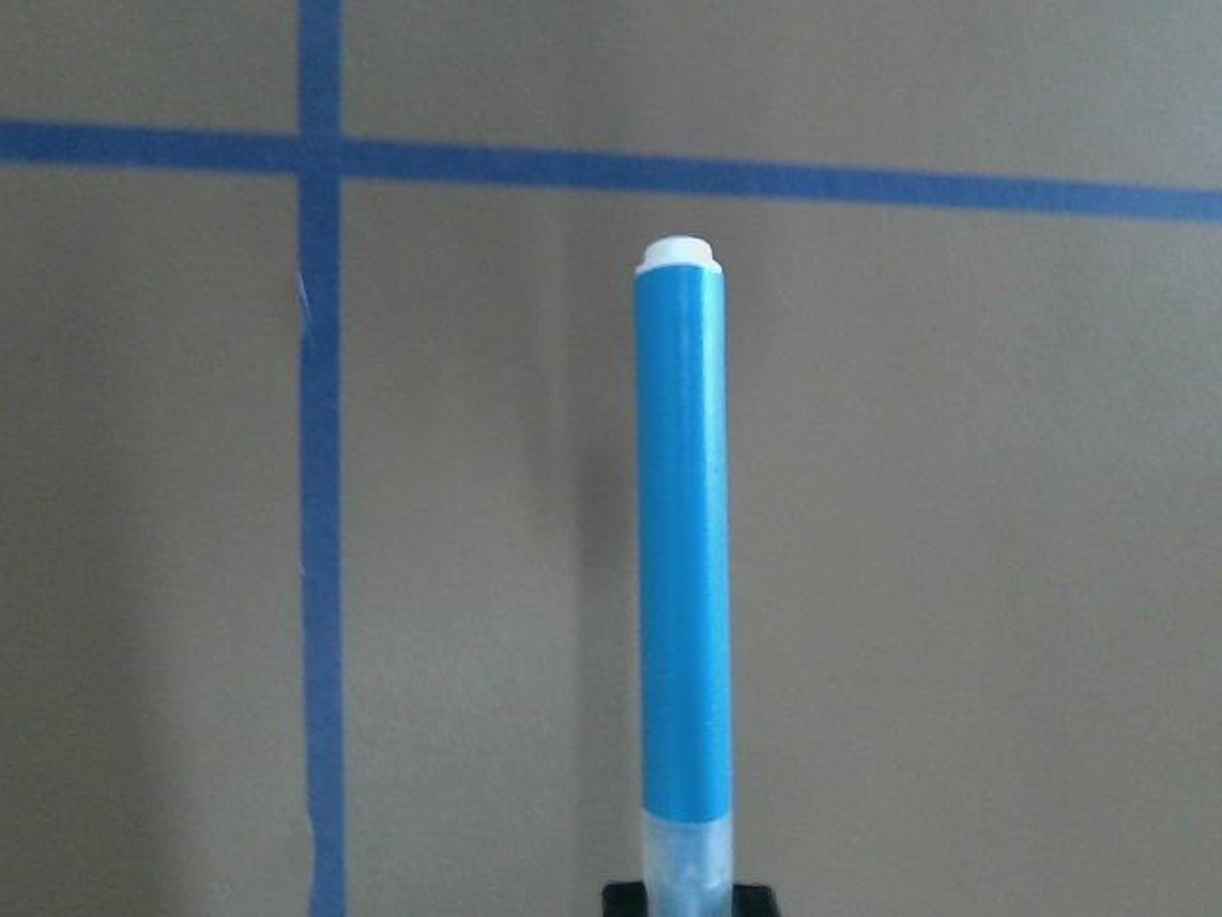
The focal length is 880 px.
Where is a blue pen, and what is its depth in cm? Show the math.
Location: (686, 554)
Edge pixels: (639, 577), (725, 576)
Span in the image = √((725 - 639)² + (577 - 576)²) = 86 px
Real span ≈ 1.4 cm
Distance = focal length × real span / span in the image = 880 × 1.4 / 86 = 14.3 cm
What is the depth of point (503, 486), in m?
0.242
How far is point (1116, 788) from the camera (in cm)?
30.4
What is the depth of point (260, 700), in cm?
23.6
